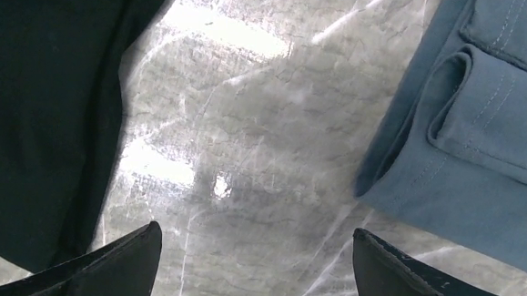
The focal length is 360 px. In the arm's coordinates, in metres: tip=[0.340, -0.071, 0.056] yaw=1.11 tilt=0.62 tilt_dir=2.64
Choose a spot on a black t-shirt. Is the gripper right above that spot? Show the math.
Black t-shirt: pixel (44, 108)
Spot straight below the gripper: (257, 204)
Error right in the picture ≈ -0.092 m
Error up in the picture ≈ 0.051 m
Picture right, in the arm's axes = (cos(yaw), sin(yaw)) = (cos(1.11), sin(1.11)) = (0.445, 0.896)
Picture up, in the arm's axes = (-sin(yaw), cos(yaw)) = (-0.896, 0.445)
Move = error right * picture right + error up * picture up = -0.092 * (0.445, 0.896) + 0.051 * (-0.896, 0.445) = (-0.087, -0.060) m
New position = tip + move = (0.340, -0.071) + (-0.087, -0.060) = (0.253, -0.131) m
Distance to move = sqrt((-0.087)^2 + (-0.060)^2) = 0.106 m
Lined up (within 0.02 m)? 0.106 >= 0.02, so no
